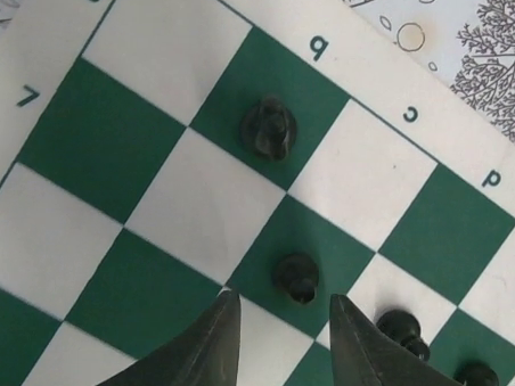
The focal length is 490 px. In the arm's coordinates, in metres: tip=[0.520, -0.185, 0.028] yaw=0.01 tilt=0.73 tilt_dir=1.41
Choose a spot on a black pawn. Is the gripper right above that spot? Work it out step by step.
Black pawn: pixel (296, 276)
Going straight down, the gripper lands at: (282, 293)
Error right in the picture ≈ 0.004 m
Error up in the picture ≈ 0.006 m
Picture right, in the arm's axes = (cos(yaw), sin(yaw)) = (cos(0.01), sin(0.01)) = (1.000, 0.010)
Picture up, in the arm's axes = (-sin(yaw), cos(yaw)) = (-0.010, 1.000)
Move = error right × picture right + error up × picture up = 0.004 × (1.000, 0.010) + 0.006 × (-0.010, 1.000) = (0.004, 0.006) m
Target = tip + move = (0.520, -0.185) + (0.004, 0.006) = (0.524, -0.179) m
Length of the move = √(0.004² + 0.006²) = 0.007 m
Lined up (within 0.02 m)? 0.007 < 0.02, so yes
